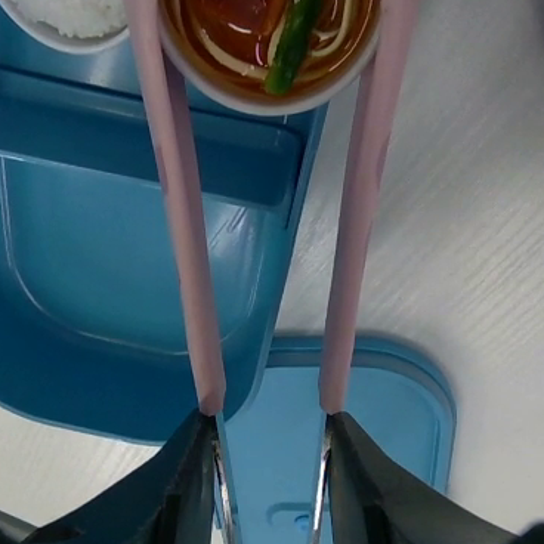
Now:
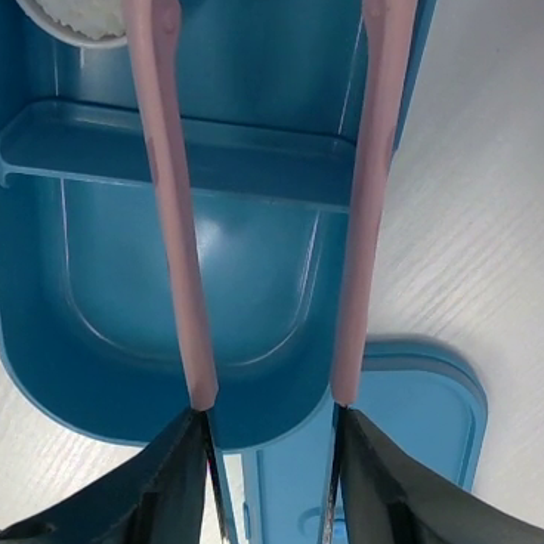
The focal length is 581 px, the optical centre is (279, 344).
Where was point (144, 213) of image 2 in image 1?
[80, 196]
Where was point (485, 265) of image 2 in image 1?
[441, 254]
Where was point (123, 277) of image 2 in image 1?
[67, 259]
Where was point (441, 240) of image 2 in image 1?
[389, 226]
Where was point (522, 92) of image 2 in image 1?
[464, 62]
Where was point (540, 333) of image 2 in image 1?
[510, 330]
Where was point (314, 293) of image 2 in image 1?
[256, 280]
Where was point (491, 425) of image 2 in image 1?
[464, 426]
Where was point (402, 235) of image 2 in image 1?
hidden
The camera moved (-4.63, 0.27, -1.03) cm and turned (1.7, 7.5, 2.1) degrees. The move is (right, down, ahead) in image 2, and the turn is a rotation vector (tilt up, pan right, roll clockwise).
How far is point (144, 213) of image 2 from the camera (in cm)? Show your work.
Match in image 1: (80, 196)
Lens distortion: small
Without the rotation = (80, 196) rotated by (-1.7, -7.5, -2.1) degrees = (-13, 216)
Shift in x = -13 - 144 = -157 px
Pixels from centre = -13 - 279 = -292 px
Depth = (focal length * move right - pixels from centre * move ahead) / shift = (581 * (-4.63) - (-292) * (-1.03)) / (-157) = (-2690.03 - 300.76) / (-157) = -2990.79 / (-157) = 19.0 cm
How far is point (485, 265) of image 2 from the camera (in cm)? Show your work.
Match in image 1: (441, 254)
Lens distortion: small
Without the rotation = (441, 254) rotated by (-1.7, -7.5, -2.1) degrees = (358, 269)
Shift in x = 358 - 485 = -127 px
Pixels from centre = 358 - 279 = 79 px
Depth = (focal length * move right - pixels from centre * move ahead) / shift = (581 * (-4.63) - 79 * (-1.03)) / (-127) = (-2690.03 - (-81.37)) / (-127) = -2608.66 / (-127) = 20.5 cm
